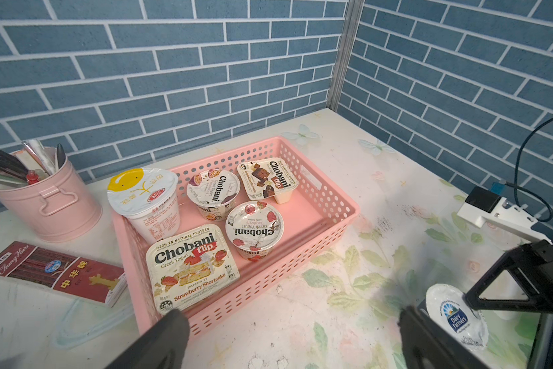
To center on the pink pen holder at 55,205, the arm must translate left.
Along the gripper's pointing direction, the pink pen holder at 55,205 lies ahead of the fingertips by 22 cm.
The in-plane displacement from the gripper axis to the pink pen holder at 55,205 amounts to 35 cm left and 9 cm down.
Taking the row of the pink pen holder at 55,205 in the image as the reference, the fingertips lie below it.
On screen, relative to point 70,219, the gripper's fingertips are lower.
